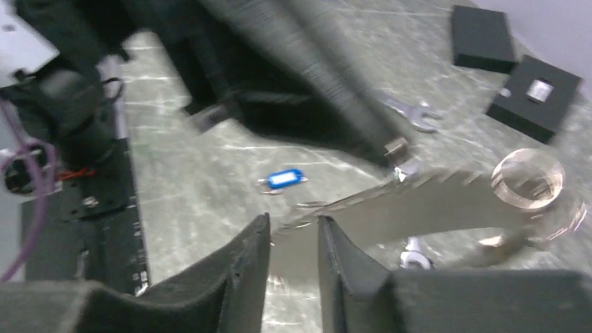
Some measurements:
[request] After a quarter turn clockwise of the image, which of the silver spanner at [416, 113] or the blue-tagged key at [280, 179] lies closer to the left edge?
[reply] The blue-tagged key
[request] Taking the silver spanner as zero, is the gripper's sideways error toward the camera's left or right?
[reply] Left
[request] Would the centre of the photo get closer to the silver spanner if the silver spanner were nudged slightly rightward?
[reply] No
